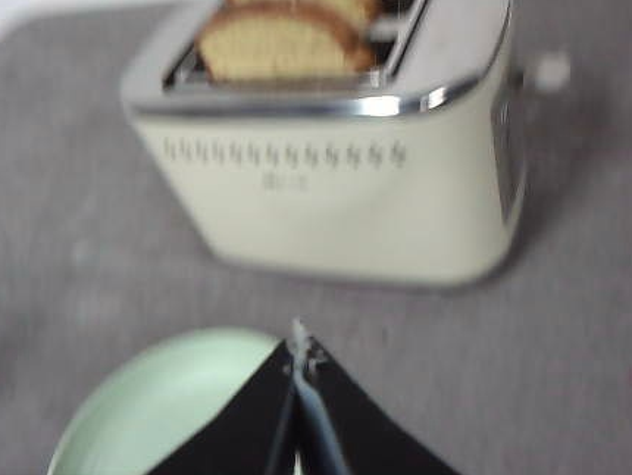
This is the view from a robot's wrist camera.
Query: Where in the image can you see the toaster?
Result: 347,193
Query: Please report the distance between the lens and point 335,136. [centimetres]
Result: 37 cm from the camera.
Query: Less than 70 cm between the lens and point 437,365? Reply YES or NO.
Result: YES.
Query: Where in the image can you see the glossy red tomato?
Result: I can't spot any glossy red tomato.
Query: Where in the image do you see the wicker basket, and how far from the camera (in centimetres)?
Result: I can't find the wicker basket in this picture.
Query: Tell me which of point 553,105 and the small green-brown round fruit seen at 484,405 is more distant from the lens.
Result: I don't see a small green-brown round fruit.
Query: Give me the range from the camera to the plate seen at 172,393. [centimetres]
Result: Approximately 47 cm.
